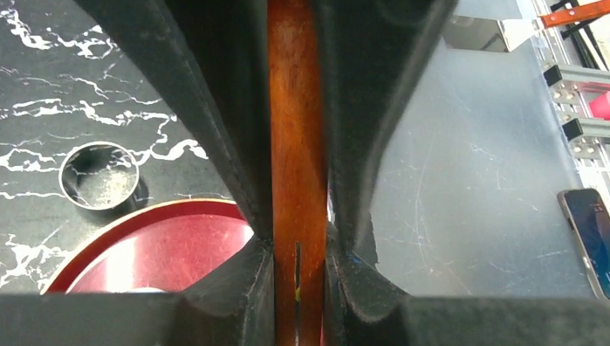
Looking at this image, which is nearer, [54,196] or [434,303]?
[434,303]

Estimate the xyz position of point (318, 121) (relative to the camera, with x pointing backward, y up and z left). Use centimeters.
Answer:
(-8.7, 1.2, -0.3)

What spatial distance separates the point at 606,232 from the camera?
56.1cm

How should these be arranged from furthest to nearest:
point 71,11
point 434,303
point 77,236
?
point 71,11 → point 77,236 → point 434,303

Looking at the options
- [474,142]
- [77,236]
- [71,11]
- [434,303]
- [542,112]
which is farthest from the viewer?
[542,112]

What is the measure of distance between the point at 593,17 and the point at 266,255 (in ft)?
2.685

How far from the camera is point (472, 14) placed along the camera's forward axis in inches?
26.96

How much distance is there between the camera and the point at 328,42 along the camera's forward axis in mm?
62

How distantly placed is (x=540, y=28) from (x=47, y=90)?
81.0cm

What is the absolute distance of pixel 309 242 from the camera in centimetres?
9.7

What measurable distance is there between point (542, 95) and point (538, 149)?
12.0 centimetres

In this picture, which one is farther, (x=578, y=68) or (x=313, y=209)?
(x=578, y=68)

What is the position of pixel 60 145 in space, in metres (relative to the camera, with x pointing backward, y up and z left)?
(-0.395, 0.029, 0.257)

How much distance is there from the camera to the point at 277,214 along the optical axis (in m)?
0.097

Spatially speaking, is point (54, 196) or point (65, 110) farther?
point (65, 110)

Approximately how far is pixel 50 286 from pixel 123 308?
1.197 feet

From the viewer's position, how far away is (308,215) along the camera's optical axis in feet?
0.310

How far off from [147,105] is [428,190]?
0.372 metres

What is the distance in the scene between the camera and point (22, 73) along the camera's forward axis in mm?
412

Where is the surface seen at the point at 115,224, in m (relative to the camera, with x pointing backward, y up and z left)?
(-0.357, -0.049, 0.181)

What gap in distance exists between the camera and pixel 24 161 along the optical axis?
37.8 cm

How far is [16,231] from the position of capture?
0.353m

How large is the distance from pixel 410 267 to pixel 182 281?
0.264 metres
